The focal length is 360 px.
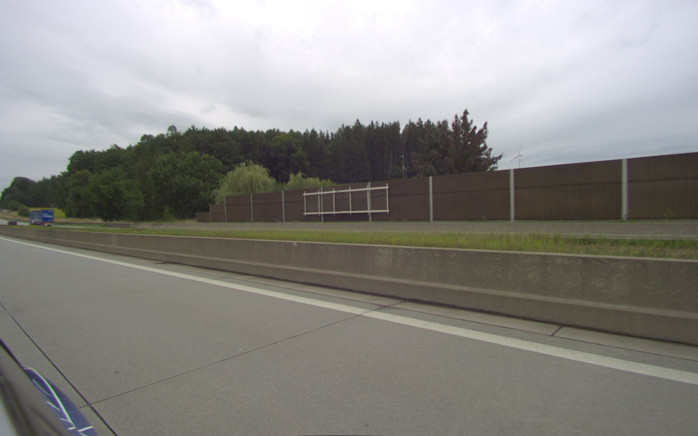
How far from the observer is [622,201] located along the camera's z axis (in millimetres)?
20449

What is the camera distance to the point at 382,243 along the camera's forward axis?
773cm

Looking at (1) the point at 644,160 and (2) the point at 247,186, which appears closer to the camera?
(1) the point at 644,160

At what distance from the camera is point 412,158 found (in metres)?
33.0

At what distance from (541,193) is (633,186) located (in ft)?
15.0

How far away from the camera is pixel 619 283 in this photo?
4.75 meters

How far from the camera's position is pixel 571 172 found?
22.0 m

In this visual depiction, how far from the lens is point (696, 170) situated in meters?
18.4

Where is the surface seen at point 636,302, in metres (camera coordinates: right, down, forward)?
(3.70, 1.05, 4.58)

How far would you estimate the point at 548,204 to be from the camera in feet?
75.1

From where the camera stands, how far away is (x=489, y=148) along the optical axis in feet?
98.8

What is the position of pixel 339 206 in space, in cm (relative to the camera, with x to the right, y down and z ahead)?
(-39, -90, 3447)

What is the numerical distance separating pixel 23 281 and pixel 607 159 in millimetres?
26437

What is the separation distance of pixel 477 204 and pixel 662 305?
22176 millimetres

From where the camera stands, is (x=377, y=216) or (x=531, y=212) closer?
(x=531, y=212)

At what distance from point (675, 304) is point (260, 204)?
134ft

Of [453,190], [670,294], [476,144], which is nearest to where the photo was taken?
[670,294]

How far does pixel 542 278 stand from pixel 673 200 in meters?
20.0

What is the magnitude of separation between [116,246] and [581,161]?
25.9 m

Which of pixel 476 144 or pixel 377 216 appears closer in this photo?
pixel 476 144

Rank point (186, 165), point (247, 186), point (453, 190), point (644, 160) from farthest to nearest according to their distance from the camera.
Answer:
point (186, 165) > point (247, 186) > point (453, 190) > point (644, 160)

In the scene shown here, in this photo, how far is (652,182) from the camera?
19574mm

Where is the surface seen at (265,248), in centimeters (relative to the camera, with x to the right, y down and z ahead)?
(-209, 83, 968)
